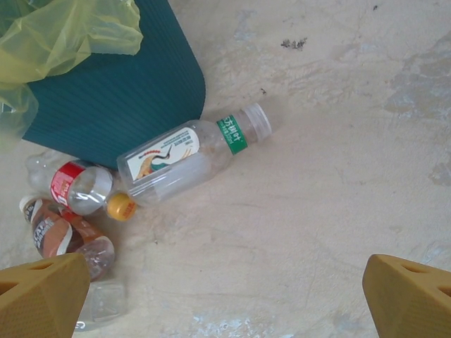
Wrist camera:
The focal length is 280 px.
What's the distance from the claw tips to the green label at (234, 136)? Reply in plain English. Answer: It measures 20.5 cm.
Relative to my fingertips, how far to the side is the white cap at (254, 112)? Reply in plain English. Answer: For the white cap at (254, 112): 2.9 cm to the right.
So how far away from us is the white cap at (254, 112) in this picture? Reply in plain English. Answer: The white cap at (254, 112) sits about 29.2 cm away.
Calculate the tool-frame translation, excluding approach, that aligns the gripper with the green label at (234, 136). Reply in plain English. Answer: The sideways and vertical offset from the gripper's axis to the green label at (234, 136) is 0.8 cm to the right and 2.9 cm down.
